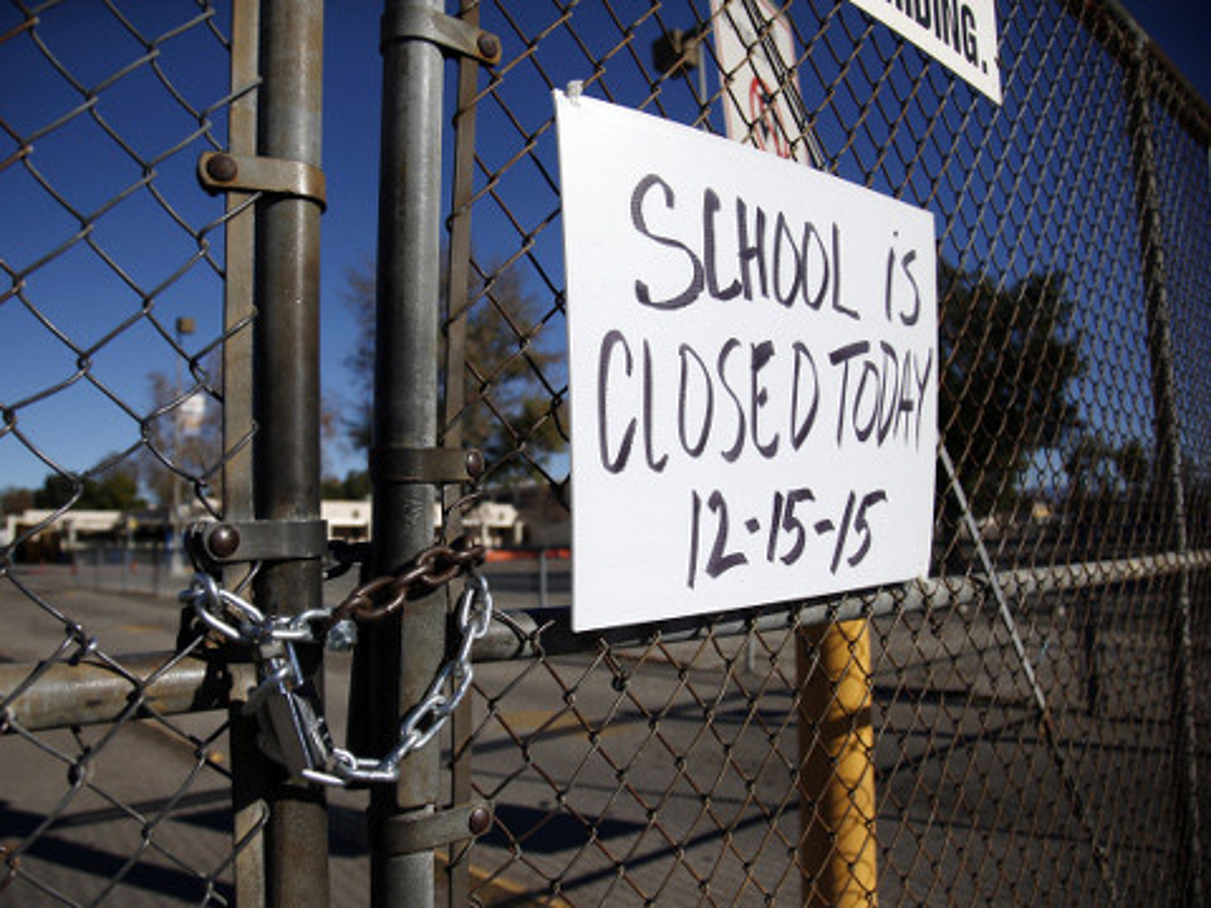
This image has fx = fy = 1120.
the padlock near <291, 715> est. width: 4.5 cm
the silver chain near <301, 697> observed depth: 81.2 cm
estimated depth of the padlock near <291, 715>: 78.8 cm
